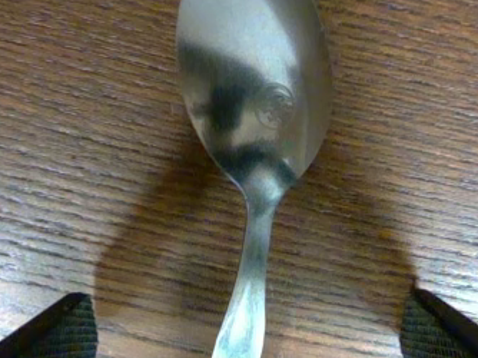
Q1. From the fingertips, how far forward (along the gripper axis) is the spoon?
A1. 0.9 cm

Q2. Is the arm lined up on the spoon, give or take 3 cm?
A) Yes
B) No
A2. B)

